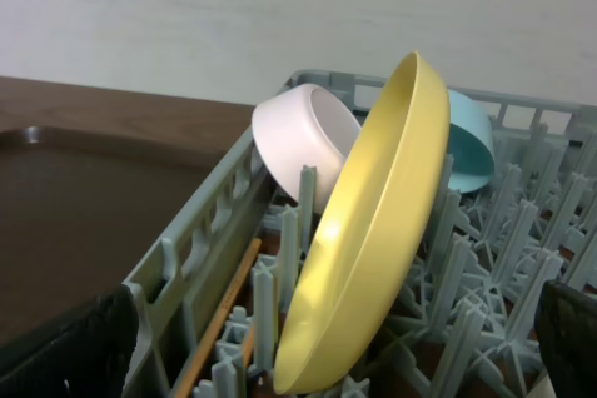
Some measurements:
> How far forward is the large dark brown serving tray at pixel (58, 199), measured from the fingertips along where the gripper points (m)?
0.269 m
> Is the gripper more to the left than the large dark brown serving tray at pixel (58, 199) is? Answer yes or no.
No
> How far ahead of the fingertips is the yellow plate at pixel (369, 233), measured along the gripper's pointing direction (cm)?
4.7 cm
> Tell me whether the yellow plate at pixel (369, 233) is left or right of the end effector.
Right
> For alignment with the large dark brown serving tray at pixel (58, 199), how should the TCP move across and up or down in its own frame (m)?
Left by 0.263 m, then down by 0.116 m
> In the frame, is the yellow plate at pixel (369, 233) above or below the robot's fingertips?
Above
